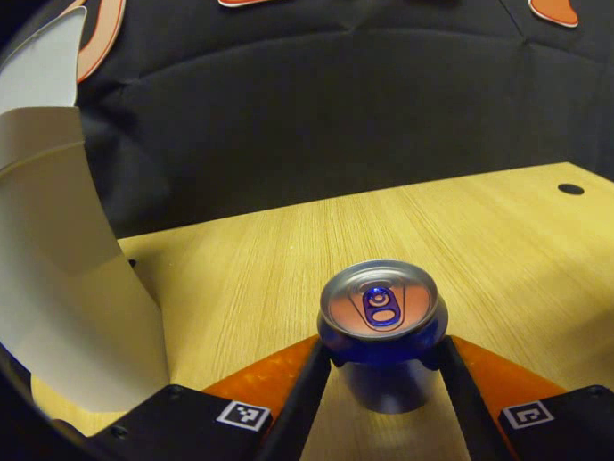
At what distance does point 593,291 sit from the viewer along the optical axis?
18.6 cm

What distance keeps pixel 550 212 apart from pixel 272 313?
44.4 cm

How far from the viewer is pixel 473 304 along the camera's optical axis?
0.25 metres

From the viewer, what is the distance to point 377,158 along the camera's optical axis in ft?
1.57

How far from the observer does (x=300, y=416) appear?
82 mm

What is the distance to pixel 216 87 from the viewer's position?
37.1cm

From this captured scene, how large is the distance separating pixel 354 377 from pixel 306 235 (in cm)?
34.5

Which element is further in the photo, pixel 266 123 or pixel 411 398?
pixel 266 123

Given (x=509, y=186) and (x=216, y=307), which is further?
(x=509, y=186)

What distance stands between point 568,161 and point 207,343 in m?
0.81

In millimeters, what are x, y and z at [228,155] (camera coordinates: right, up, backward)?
(-138, 139, -457)

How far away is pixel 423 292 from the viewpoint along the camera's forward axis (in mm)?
109

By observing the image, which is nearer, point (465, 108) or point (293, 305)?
point (293, 305)

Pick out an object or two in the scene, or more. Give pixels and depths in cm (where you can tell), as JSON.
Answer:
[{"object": "worktop", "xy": [524, 249], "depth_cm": 28.6}, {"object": "bin", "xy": [43, 249]}, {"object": "pop can", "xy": [381, 318], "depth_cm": 10.6}]

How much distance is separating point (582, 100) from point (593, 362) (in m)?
0.61

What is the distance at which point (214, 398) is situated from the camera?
0.08m

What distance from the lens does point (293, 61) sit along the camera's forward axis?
349mm

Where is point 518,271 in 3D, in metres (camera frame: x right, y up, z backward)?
(0.239, -0.058, -0.260)
